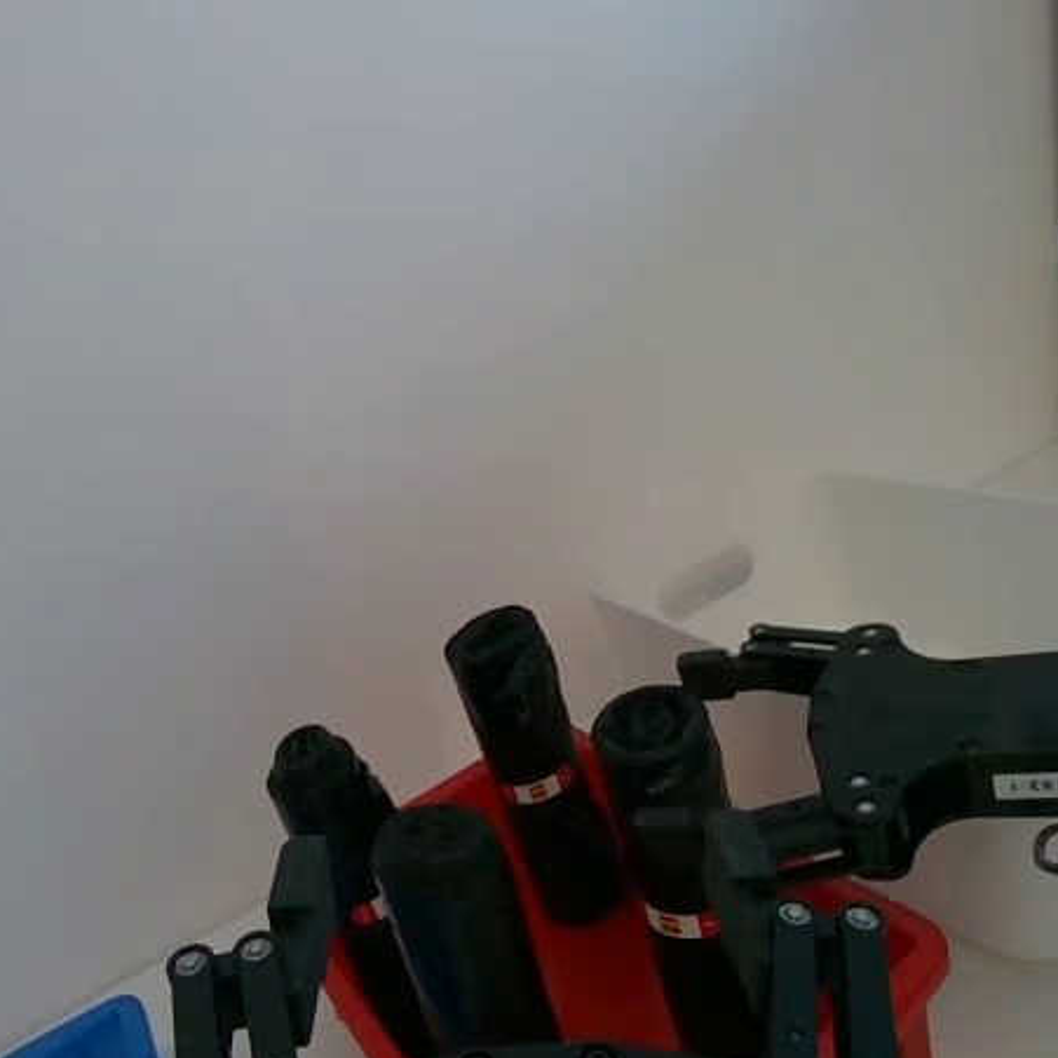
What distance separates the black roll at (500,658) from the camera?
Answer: It's 390 millimetres away.
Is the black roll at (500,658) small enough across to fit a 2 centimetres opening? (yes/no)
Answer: no
